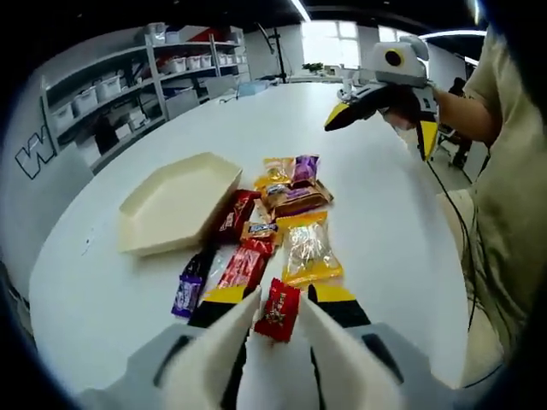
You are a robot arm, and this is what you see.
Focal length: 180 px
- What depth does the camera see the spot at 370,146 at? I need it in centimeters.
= 30.6
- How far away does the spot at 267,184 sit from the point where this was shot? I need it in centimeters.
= 23.3
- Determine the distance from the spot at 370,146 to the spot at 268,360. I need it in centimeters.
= 36.4
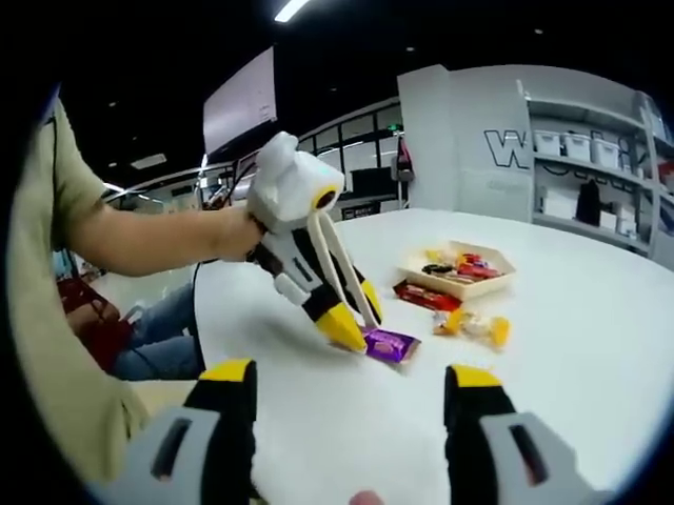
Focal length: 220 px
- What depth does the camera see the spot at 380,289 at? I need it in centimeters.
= 32.9
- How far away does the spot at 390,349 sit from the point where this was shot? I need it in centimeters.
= 18.8
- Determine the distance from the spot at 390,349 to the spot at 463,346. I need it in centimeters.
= 8.0
